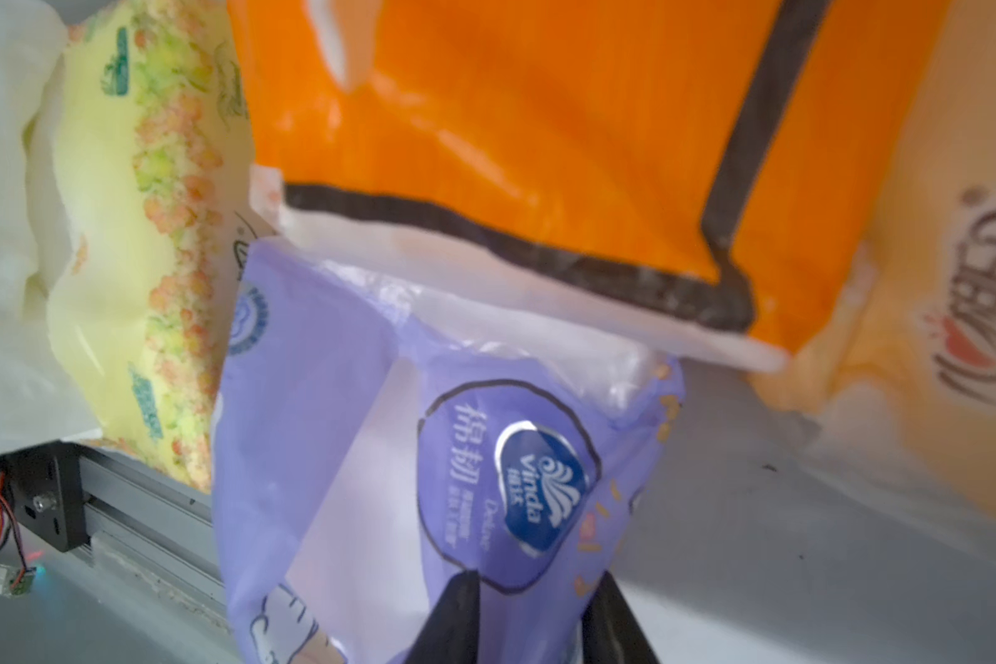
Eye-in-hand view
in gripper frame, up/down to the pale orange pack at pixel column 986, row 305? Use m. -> It's 0.069 m up.
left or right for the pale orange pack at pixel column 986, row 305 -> Right!
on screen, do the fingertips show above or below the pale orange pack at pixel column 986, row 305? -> In the picture, the fingertips are below the pale orange pack at pixel column 986, row 305.
